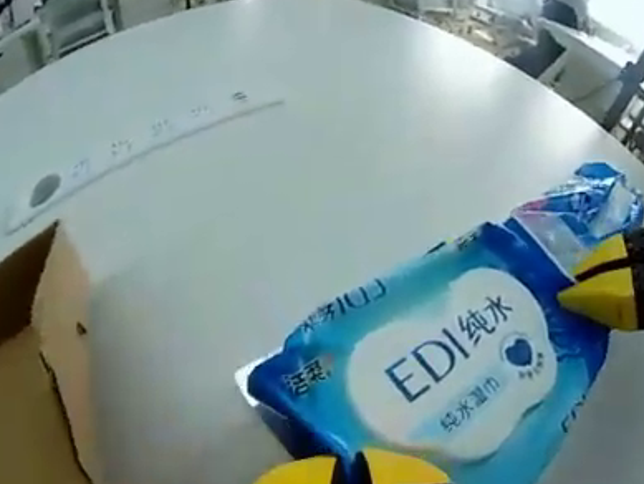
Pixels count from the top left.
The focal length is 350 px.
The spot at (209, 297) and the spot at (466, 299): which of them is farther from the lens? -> The spot at (209, 297)
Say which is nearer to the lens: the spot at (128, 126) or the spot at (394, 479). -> The spot at (394, 479)
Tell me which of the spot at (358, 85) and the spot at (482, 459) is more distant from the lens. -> The spot at (358, 85)
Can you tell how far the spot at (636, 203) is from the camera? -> 7.1 inches
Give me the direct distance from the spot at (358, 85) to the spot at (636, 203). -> 11.6 inches
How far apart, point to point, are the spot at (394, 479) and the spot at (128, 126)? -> 14.4 inches
